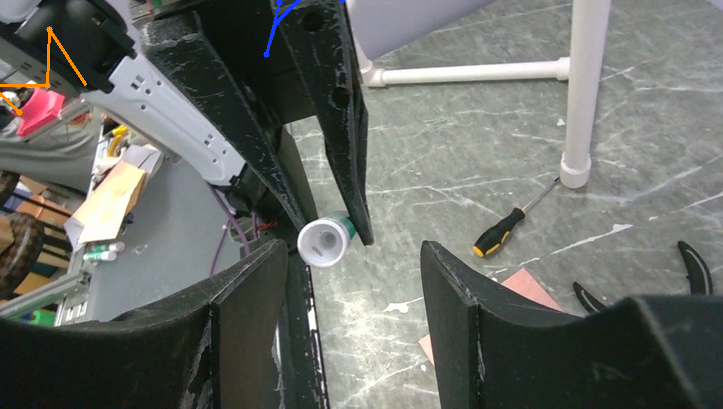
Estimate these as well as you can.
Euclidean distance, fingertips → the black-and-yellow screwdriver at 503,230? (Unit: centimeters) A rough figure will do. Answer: 38cm.
